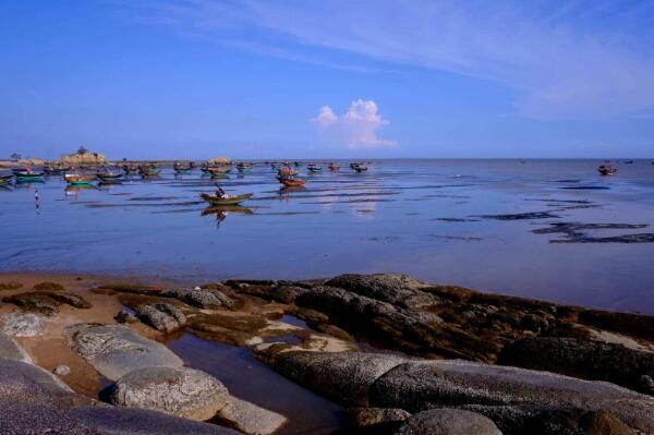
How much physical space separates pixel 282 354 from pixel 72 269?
43.9ft

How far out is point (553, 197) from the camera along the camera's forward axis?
54.7 metres

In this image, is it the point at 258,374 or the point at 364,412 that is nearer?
the point at 364,412

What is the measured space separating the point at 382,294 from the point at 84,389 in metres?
8.55

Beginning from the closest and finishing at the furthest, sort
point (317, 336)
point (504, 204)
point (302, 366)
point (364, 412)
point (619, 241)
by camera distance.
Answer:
point (364, 412) → point (302, 366) → point (317, 336) → point (619, 241) → point (504, 204)

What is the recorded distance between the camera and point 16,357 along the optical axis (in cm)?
986

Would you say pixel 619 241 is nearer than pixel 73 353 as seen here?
No

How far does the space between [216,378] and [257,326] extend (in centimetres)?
394

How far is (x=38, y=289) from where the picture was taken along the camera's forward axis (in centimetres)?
1636

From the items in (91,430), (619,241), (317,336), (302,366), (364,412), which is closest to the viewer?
(91,430)

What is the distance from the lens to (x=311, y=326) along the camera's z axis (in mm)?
13766

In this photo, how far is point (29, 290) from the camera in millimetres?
16406

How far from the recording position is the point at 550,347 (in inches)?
436

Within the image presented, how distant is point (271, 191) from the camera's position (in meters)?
65.2

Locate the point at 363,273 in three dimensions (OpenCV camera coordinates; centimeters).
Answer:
(141, 215, 2050)

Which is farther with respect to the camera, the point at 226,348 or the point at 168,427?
the point at 226,348

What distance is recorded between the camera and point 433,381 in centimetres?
891

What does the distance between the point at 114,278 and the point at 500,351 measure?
1392 cm

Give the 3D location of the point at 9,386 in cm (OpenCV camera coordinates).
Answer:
(-446, 237, 743)

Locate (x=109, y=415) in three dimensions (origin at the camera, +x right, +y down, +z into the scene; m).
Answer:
(-2.57, 2.34, 6.25)

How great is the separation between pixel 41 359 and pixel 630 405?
1056 centimetres

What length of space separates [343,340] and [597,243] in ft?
62.6

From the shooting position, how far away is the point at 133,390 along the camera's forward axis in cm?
828
